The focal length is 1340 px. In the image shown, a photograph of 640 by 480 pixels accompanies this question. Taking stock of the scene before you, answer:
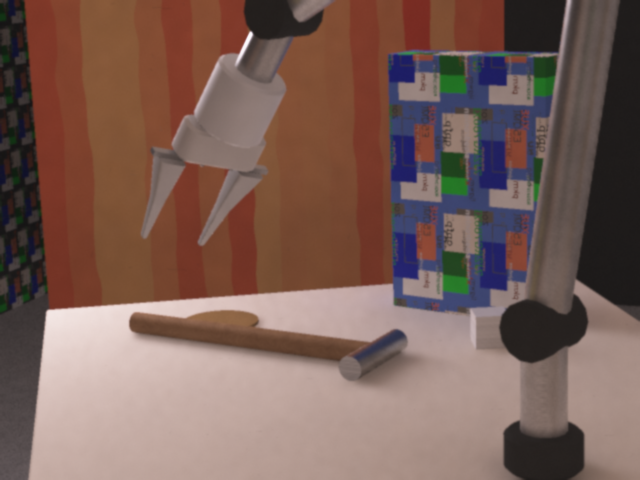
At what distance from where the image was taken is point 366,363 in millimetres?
1394

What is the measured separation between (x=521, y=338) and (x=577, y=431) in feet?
0.33

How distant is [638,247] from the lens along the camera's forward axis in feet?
15.81

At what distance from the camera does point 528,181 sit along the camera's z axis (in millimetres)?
1535

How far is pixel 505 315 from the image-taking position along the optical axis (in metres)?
1.11

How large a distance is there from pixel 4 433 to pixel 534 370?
9.606 ft

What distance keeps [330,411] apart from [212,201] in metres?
0.77

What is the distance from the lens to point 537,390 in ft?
3.65

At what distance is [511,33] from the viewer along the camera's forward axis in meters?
4.82

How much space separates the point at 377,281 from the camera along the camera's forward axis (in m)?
2.10

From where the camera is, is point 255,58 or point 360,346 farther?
point 360,346

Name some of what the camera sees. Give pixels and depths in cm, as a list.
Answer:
- box (465, 174): 158.0 cm
- cube (486, 327): 147.9 cm

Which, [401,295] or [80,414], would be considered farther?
[401,295]

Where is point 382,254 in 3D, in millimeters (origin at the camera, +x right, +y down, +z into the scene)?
(98, 23, 2087)

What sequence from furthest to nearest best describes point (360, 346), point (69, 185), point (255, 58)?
point (69, 185)
point (360, 346)
point (255, 58)

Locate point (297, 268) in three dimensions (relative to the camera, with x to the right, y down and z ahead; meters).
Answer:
(-0.035, 0.044, 2.068)

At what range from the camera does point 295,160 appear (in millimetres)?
2033

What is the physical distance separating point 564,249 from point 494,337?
41.7 cm
